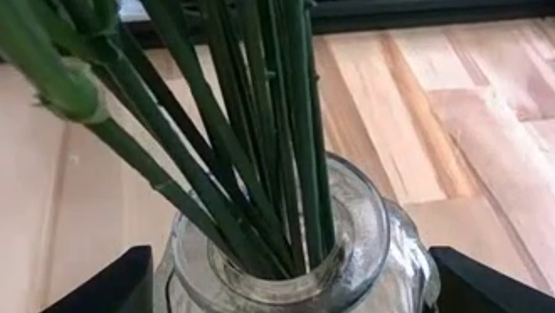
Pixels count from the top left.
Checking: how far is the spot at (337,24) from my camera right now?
approx. 36.0 centimeters
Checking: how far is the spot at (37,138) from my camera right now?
approx. 28.7 centimeters
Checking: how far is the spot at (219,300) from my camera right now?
approx. 9.2 centimeters
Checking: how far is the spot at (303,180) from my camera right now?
approx. 8.6 centimeters
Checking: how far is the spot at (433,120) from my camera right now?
approx. 30.8 centimeters
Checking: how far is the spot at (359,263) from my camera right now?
approx. 9.5 centimeters
